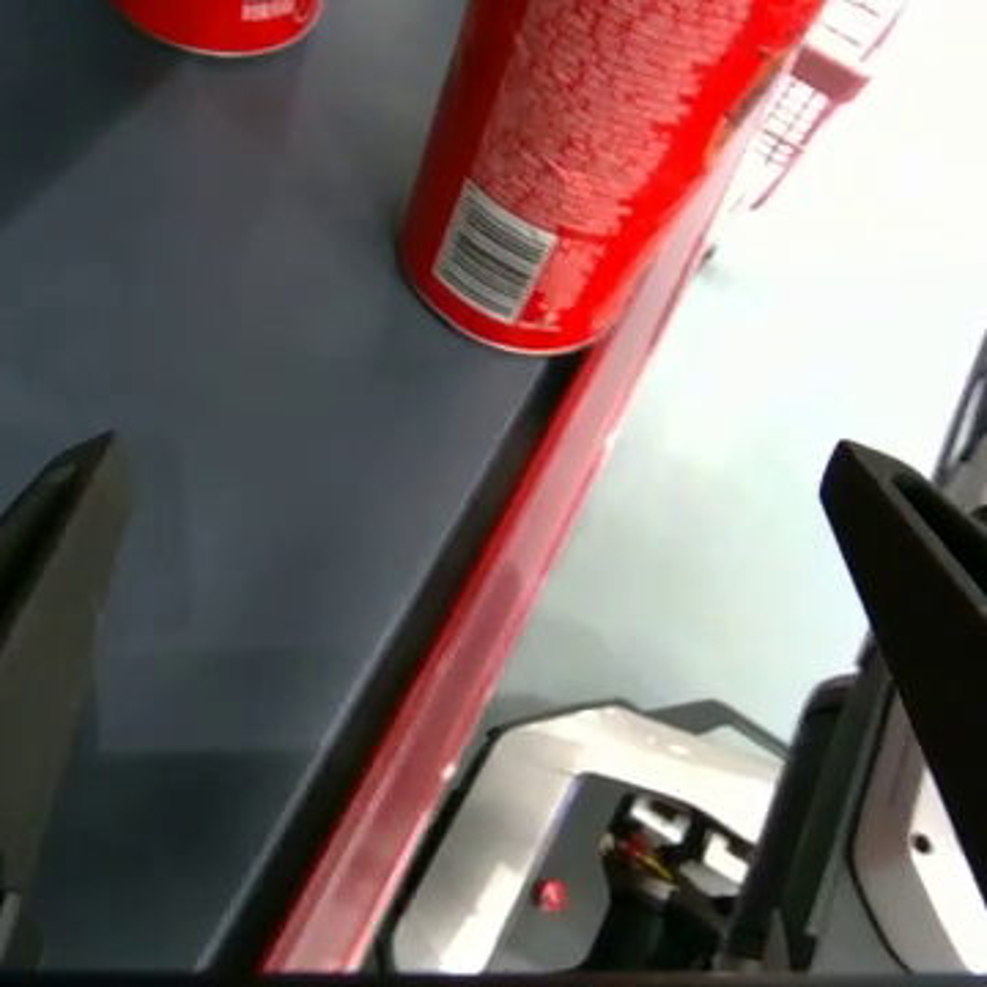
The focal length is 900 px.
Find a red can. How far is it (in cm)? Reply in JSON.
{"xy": [601, 91], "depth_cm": 17.5}
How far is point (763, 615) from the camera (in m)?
1.29
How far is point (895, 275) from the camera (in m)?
1.53
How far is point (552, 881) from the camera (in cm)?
91.5
